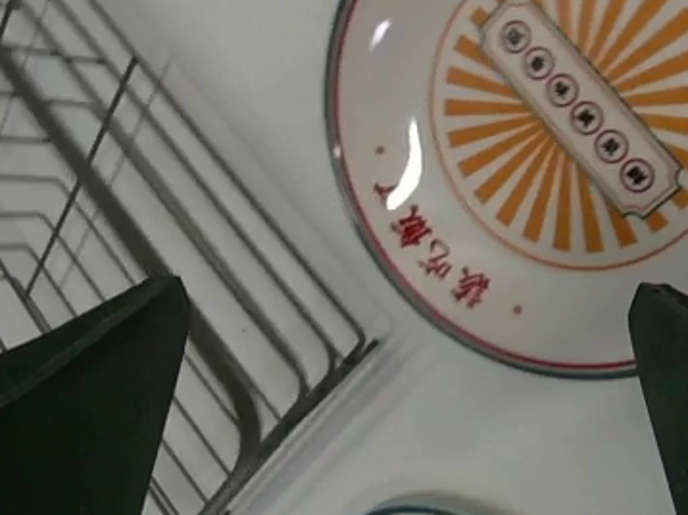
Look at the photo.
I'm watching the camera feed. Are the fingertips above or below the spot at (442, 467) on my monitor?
above
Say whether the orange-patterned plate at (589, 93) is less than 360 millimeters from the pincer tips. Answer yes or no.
yes
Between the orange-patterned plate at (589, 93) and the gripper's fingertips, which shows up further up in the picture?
the orange-patterned plate at (589, 93)
